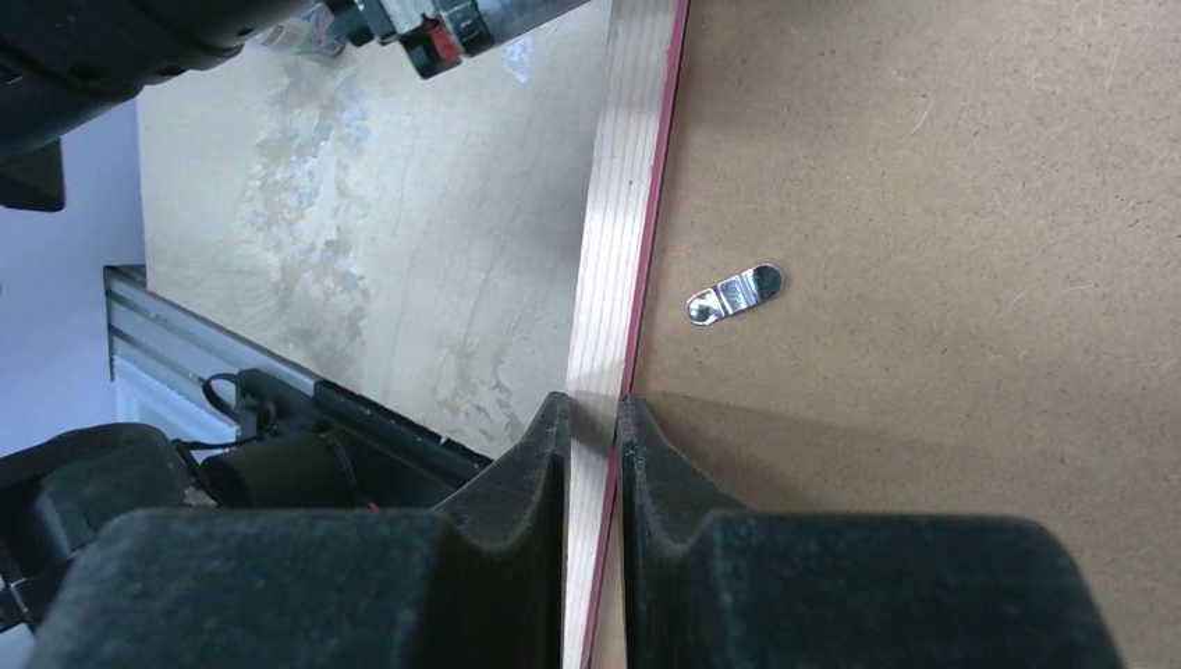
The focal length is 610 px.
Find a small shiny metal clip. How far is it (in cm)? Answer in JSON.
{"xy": [748, 289], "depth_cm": 15.6}
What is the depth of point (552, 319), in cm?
26.0
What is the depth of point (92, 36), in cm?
10.6
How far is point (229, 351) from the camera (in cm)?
40.3
